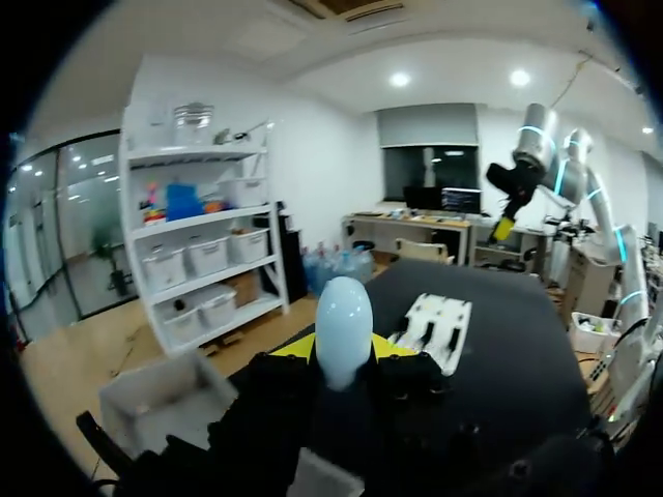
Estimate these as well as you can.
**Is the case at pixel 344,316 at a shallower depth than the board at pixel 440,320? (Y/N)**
Y

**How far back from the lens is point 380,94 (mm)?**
Its depth is about 2341 millimeters.

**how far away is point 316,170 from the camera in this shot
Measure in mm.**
Depth: 2518 millimeters.

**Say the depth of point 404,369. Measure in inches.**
Around 3.0 inches.

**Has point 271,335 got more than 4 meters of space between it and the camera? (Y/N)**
N

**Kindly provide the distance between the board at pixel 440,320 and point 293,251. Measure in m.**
Around 1.709 meters.

